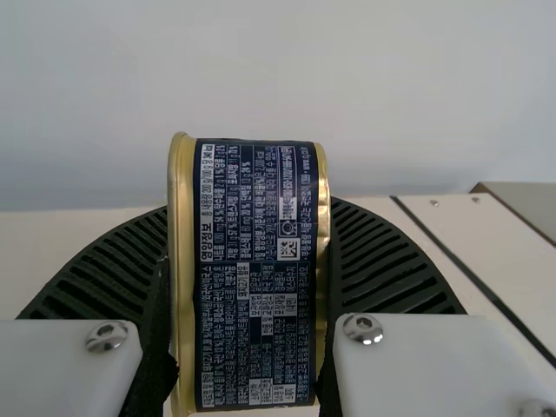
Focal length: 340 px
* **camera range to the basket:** no basket in view
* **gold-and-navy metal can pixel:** (252, 278)
